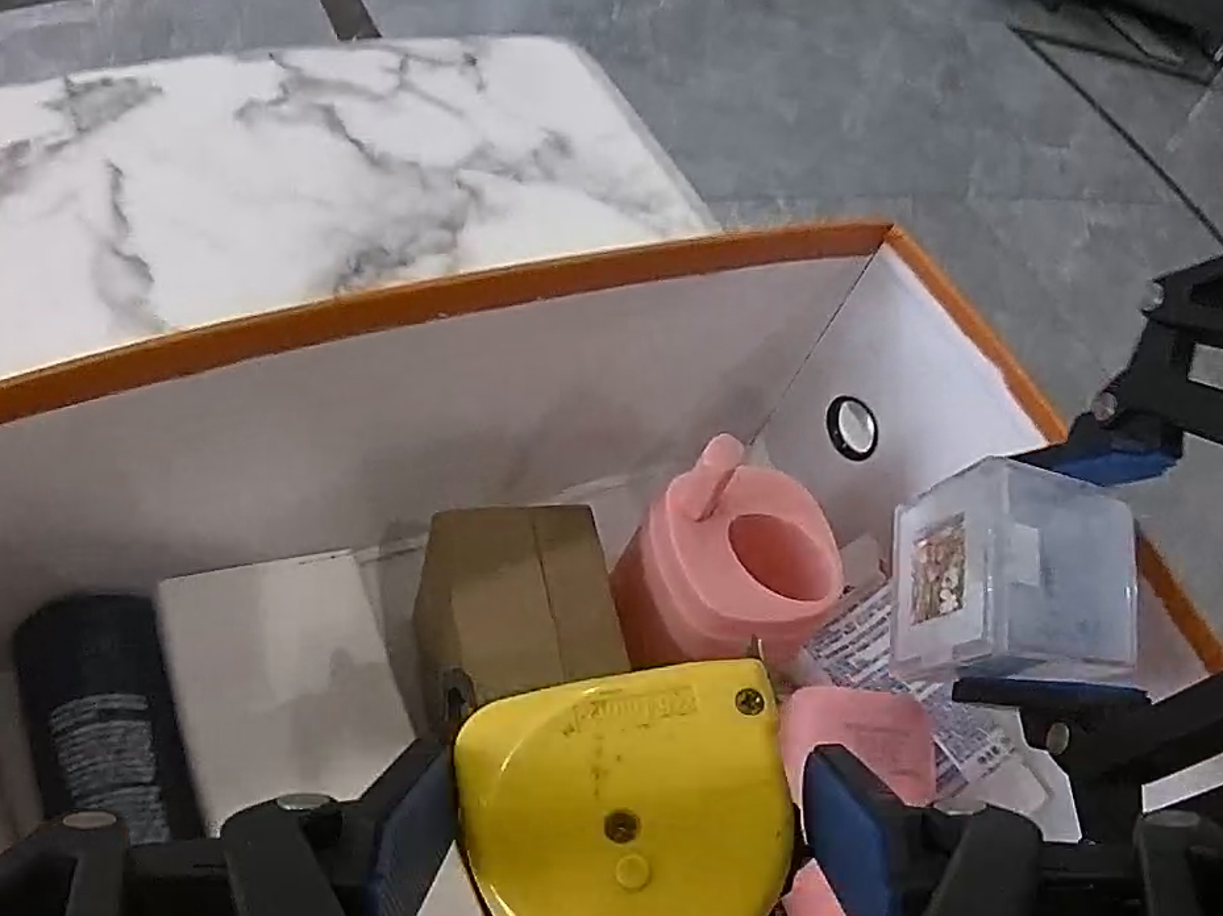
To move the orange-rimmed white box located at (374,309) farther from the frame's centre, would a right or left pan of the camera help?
right

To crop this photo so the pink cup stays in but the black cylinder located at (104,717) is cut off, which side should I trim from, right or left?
left

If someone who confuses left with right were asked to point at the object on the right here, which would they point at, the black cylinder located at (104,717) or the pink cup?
the black cylinder

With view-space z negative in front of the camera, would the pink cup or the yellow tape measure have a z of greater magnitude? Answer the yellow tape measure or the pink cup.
the pink cup

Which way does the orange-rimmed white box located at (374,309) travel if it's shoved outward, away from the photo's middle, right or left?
left

